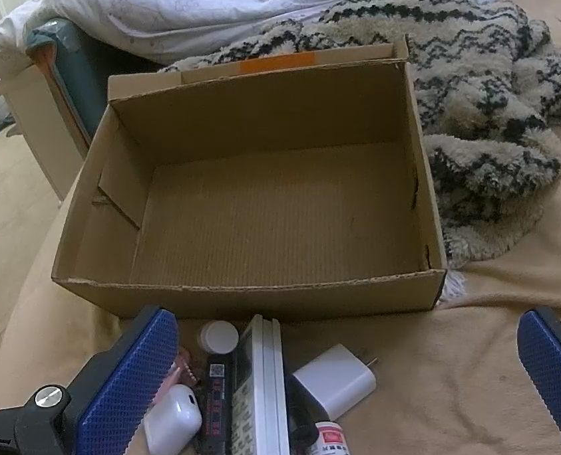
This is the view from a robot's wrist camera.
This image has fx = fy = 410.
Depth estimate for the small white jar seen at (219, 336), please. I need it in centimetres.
28.8
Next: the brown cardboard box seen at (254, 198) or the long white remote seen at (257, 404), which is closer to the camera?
long white remote
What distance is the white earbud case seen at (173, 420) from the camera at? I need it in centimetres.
24.9
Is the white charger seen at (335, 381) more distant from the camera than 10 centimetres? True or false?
True
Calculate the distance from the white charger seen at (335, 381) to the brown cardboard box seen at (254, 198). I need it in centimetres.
19.9
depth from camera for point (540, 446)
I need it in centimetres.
19.6
